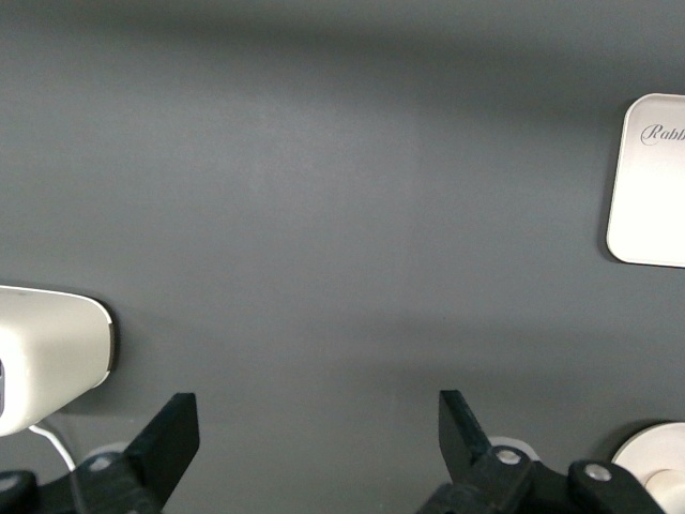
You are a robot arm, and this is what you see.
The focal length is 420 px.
(1) How much distance separates the camera from the spot at pixel 559,293? [m]
Solution: 0.575 metres
(2) Compute the depth of the spot at pixel 351,73 in camera coordinates. [m]
Solution: 0.548 metres
(3) What depth would a depth sensor at the camera report for the spot at pixel 252,371? [m]
Solution: 0.598 metres
(4) what depth is the spot at pixel 610,221 at
[m]
Solution: 0.558 metres
(5) For the log: distance between the spot at pixel 669,136 and the spot at pixel 351,73? [m]
Solution: 0.430 metres
(6) Check whether the distance from the camera to the spot at pixel 283,90 is below 0.4 metres.
Solution: no
(7) So how far away from us is the spot at pixel 669,136 in this picture? [m]
Solution: 0.545 metres
